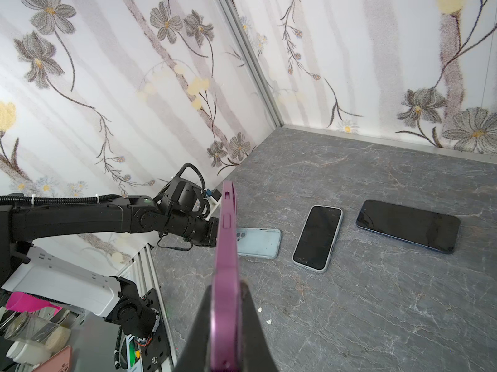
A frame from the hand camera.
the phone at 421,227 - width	6.8 cm
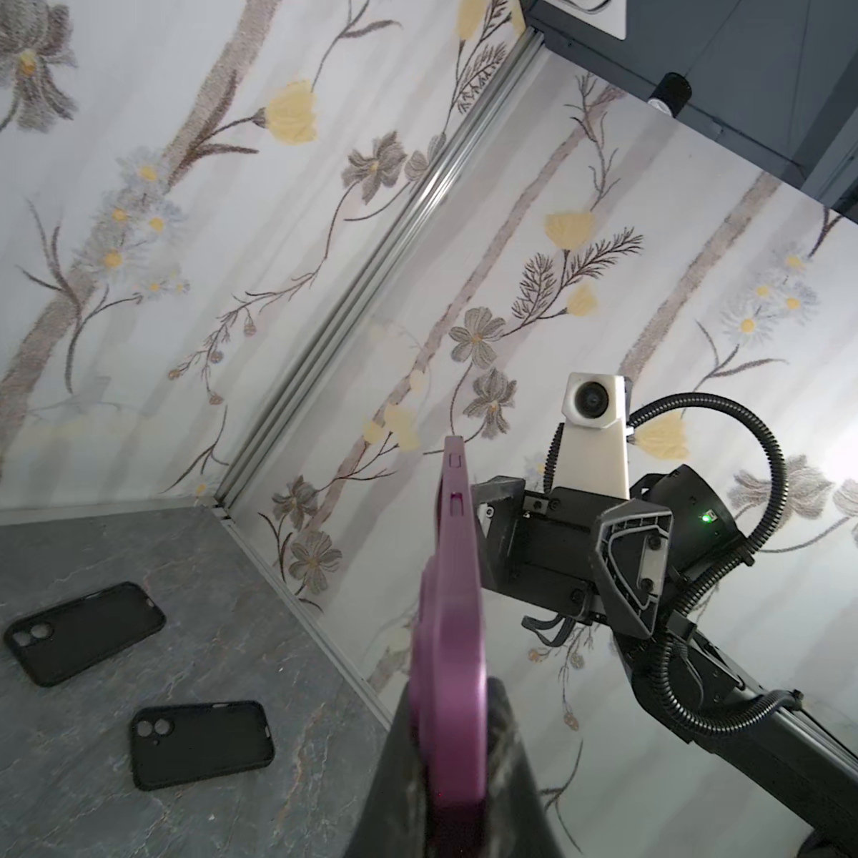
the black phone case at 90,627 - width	7.3 cm
